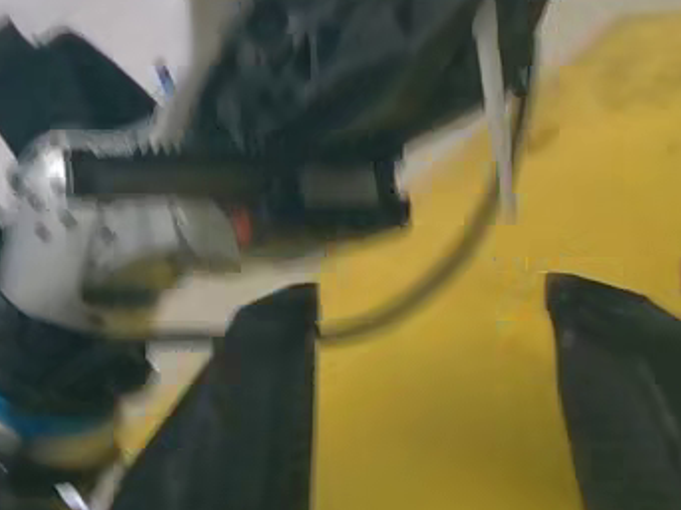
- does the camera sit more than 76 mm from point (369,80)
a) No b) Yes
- b
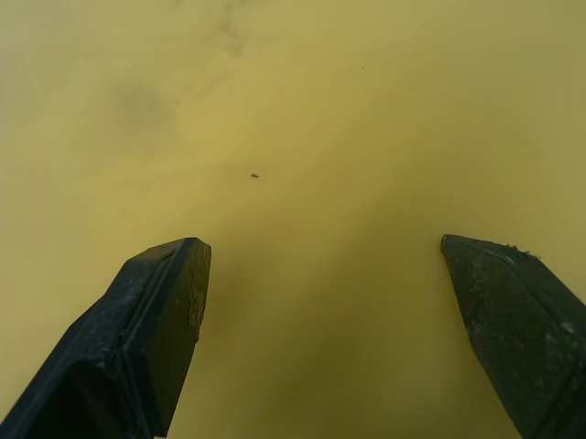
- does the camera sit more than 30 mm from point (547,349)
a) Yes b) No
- a
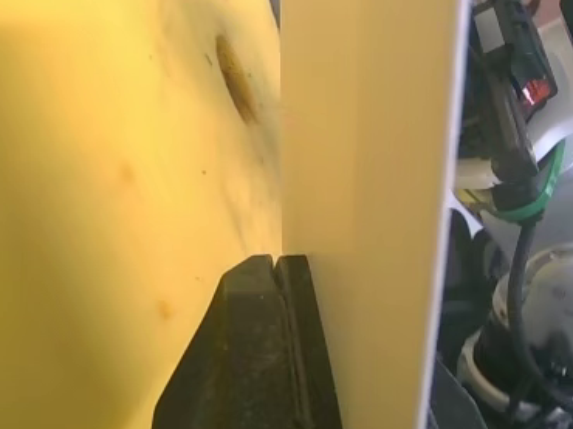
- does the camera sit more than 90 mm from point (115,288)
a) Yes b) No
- a
